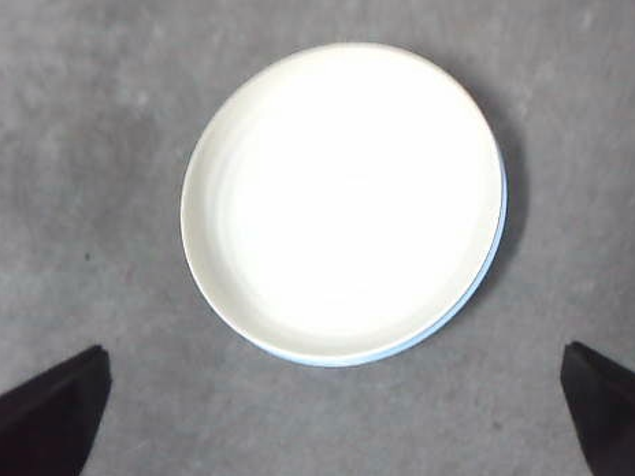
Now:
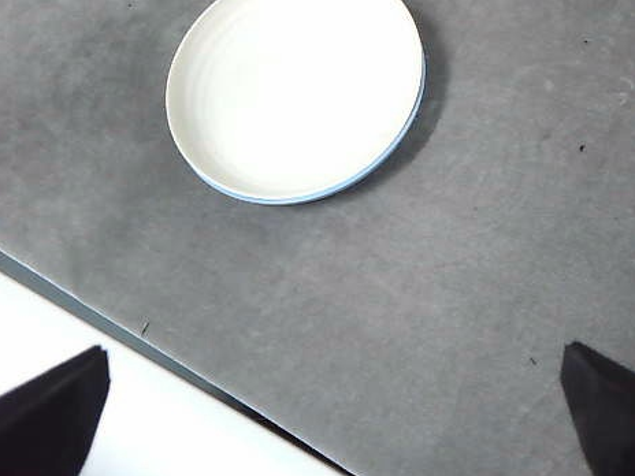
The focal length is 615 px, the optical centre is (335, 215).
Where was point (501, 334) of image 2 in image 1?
[456, 403]
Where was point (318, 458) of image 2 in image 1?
out of view
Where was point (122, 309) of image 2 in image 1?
hidden
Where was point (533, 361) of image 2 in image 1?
[496, 427]
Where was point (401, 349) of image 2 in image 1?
[355, 446]
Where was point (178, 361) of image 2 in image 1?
out of view
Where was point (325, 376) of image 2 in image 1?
out of view
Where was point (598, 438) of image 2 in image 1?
on the gripper
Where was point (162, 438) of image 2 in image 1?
out of view
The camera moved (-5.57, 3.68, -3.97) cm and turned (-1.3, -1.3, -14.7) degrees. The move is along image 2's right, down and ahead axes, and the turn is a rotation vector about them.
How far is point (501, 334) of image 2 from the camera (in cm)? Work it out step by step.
In image 1: (456, 403)
Lens distortion: small
With the camera's turn undone = (456, 403) rotated by (1.3, 1.3, 14.7) degrees = (420, 415)
Parallax in x = 420 − 501 = -81 px
Pixels from centre = 420 − 335 = 85 px
Depth = (focal length × move right − pixels from centre × move ahead) ÷ parallax = (615 × (-5.57) − 85 × (-3.97)) ÷ (-81) = (-3425.55 − (-337.45)) ÷ (-81) = -3088.1 ÷ (-81) = 38.1 cm
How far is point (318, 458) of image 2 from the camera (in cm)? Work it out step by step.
In image 1: out of view, so can't triangulate
Estimated depth ≈ 38.7 cm
